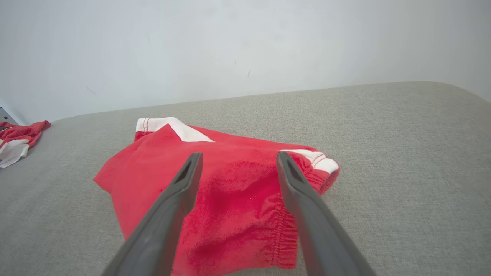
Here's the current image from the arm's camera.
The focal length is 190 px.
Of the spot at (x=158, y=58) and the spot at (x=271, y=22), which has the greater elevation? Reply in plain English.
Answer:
It's the spot at (x=271, y=22).
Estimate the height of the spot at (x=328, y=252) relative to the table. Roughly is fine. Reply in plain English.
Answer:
It's 10 centimeters up.
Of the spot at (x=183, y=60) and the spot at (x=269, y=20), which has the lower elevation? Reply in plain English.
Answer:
The spot at (x=183, y=60) is lower.
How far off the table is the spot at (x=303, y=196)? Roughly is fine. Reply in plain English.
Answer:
Its height is 9 centimeters.
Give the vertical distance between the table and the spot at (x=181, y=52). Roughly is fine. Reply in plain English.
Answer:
Its height is 6 centimeters.
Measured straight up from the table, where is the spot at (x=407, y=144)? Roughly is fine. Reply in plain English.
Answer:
Its height is 0 centimeters.
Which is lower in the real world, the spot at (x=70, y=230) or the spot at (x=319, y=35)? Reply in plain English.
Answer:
It's the spot at (x=70, y=230).
